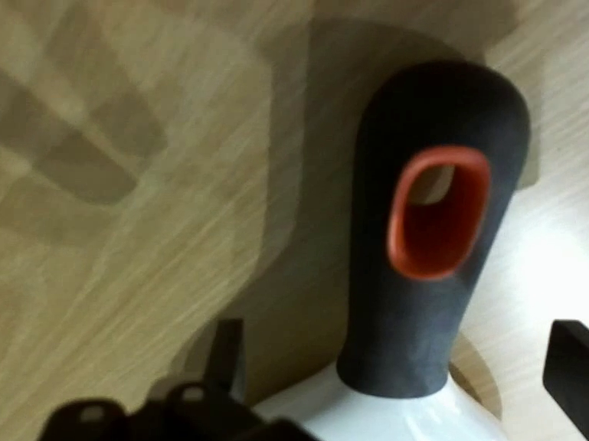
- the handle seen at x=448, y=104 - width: 34mm
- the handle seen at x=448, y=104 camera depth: 112mm
